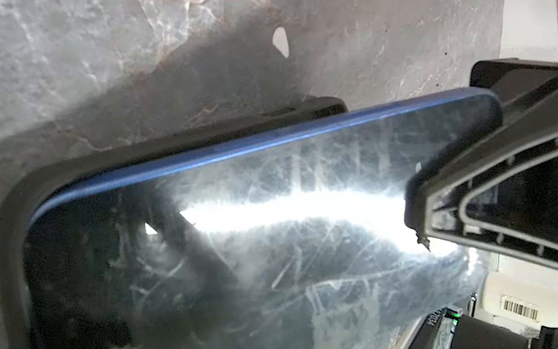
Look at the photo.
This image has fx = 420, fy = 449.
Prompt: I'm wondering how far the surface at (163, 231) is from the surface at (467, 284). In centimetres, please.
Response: 11.7 cm.

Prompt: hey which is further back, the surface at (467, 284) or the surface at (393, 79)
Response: The surface at (393, 79).

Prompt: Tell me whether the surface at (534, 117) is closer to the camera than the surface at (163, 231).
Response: No.

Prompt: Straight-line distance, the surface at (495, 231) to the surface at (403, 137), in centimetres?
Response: 4.7 cm.

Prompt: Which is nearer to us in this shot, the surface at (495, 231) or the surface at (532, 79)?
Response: The surface at (495, 231).

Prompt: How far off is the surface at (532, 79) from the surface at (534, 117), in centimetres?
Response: 3.3 cm.

